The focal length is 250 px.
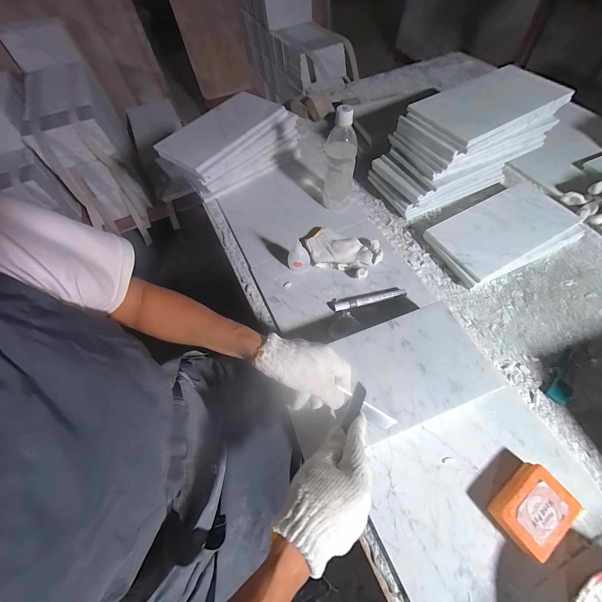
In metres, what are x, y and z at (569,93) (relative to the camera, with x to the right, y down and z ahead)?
(0.549, -0.425, 0.521)

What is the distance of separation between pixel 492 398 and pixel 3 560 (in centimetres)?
54.3

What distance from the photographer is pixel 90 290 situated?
0.26 meters

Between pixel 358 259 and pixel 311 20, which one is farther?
pixel 311 20

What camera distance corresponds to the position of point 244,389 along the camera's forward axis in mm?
495

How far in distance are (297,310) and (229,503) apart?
329 millimetres

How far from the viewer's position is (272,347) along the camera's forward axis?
31.6cm

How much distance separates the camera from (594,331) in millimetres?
476

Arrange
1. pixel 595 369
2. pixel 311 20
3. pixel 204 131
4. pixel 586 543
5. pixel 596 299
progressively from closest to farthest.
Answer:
pixel 586 543 → pixel 595 369 → pixel 596 299 → pixel 204 131 → pixel 311 20

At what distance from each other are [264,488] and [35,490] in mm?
362

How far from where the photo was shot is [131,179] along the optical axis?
140.9cm

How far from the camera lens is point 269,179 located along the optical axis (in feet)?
2.26

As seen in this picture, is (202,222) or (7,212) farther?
(202,222)

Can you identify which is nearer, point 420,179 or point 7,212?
point 7,212

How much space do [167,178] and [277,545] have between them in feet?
6.30

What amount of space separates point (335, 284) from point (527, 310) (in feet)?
1.24

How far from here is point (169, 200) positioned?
1562 mm

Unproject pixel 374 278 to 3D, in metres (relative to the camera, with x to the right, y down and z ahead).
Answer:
(0.153, -0.046, 0.532)

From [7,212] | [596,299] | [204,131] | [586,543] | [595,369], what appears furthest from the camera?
[204,131]

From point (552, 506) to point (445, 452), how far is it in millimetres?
124

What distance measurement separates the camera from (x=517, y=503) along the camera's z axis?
32.9cm

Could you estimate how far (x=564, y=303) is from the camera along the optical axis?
506 mm

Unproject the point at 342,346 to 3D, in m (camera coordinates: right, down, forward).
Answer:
(0.065, 0.071, 0.402)
